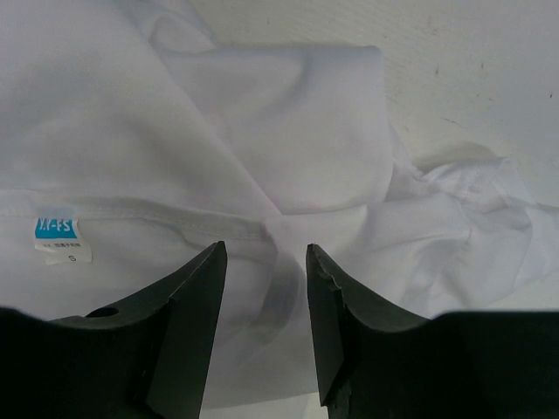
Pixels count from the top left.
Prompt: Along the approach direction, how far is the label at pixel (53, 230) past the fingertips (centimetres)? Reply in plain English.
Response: Along the gripper's pointing direction, the label at pixel (53, 230) lies ahead of the fingertips by 0.7cm.

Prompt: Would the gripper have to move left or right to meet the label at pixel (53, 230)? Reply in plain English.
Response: The lateral correction needed for the label at pixel (53, 230) is to the left.

